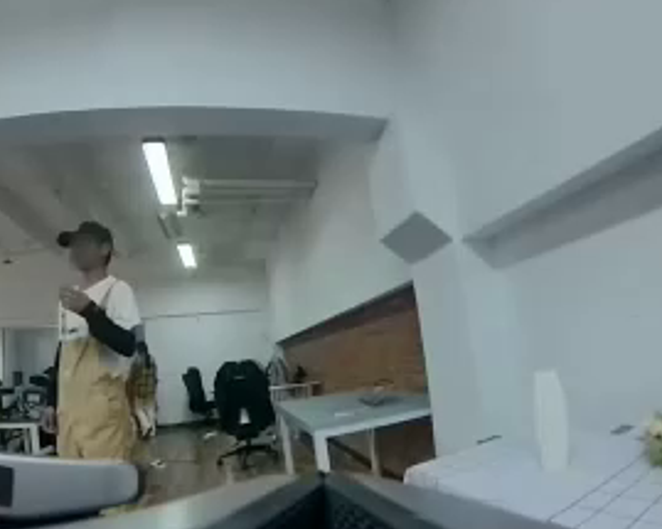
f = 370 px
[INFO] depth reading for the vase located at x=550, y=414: 2.2 feet
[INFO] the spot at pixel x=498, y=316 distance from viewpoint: 4.9 feet
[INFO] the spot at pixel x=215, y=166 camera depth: 12.5 feet
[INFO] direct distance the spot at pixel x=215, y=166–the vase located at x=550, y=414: 12.5 feet
